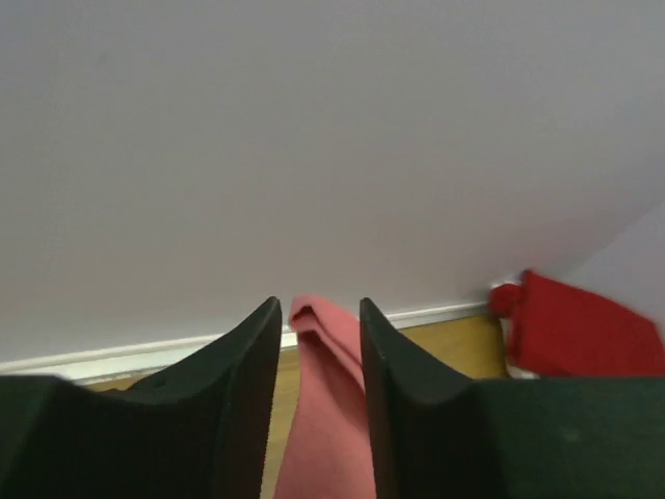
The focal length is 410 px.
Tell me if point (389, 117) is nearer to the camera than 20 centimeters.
no
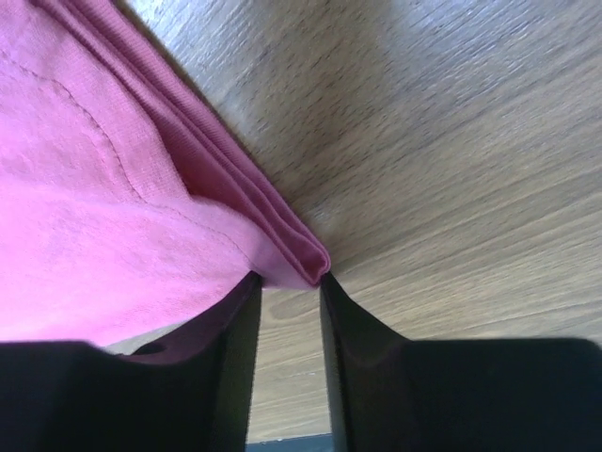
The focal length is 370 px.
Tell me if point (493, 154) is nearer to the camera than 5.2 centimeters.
no
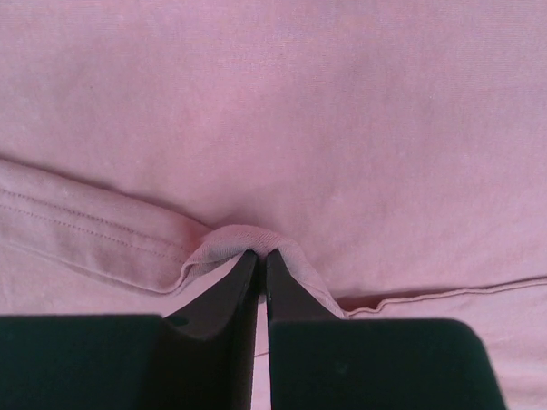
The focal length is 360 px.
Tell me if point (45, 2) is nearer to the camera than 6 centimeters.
no
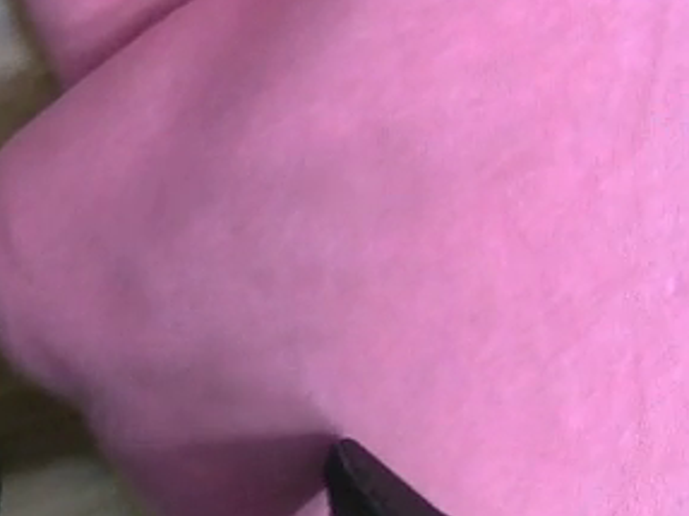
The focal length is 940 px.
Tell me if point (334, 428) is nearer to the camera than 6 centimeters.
no
